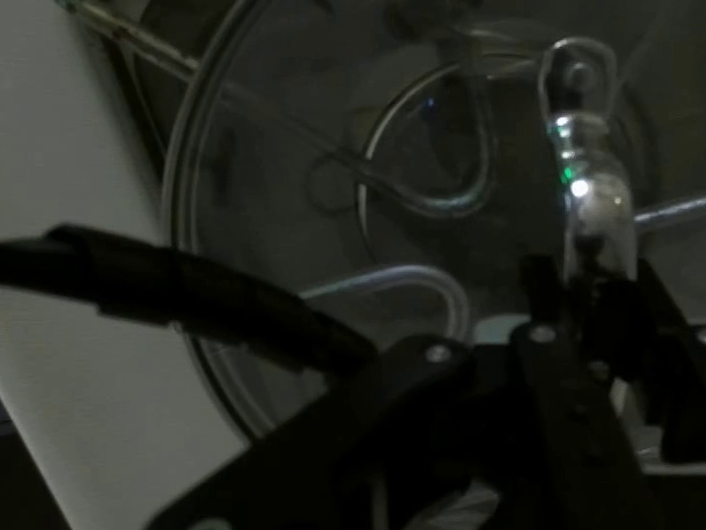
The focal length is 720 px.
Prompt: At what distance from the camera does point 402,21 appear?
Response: 22 cm

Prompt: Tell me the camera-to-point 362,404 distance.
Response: 11 cm

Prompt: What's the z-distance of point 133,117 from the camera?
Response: 23 cm

